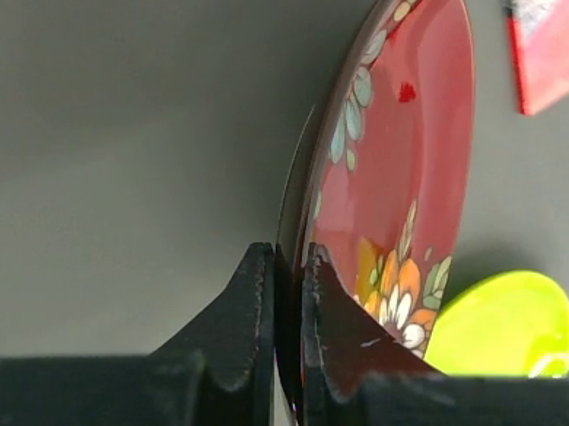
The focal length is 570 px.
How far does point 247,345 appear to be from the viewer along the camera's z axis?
0.276ft

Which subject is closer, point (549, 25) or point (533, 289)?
point (549, 25)

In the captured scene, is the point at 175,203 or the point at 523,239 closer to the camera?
the point at 175,203

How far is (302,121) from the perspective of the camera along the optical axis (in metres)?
0.199

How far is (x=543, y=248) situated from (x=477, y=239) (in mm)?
57

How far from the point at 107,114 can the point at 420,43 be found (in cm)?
10.3

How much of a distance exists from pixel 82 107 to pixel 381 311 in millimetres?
126

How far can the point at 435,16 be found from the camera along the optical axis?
188 mm

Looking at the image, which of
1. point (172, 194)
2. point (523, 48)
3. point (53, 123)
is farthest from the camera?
point (523, 48)

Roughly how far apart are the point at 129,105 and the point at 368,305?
0.105 m

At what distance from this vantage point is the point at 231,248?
201 mm

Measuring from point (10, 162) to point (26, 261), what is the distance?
30 mm

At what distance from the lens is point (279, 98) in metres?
0.191

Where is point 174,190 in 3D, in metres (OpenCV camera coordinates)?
(-0.035, -0.007, 0.182)

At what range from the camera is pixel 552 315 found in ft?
0.991

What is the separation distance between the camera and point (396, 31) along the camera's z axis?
16.9 cm

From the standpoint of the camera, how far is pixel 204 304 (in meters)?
0.203

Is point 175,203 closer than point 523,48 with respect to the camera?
Yes

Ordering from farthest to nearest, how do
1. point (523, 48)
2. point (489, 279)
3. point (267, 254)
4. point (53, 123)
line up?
point (489, 279) > point (523, 48) > point (53, 123) > point (267, 254)

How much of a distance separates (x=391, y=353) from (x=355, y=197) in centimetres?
9.9

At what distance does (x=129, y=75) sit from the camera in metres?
0.163

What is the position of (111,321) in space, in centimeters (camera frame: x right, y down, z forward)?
(-5.6, 3.5, 18.7)

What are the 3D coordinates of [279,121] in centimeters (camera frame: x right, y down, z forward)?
(-0.2, -3.1, 19.4)
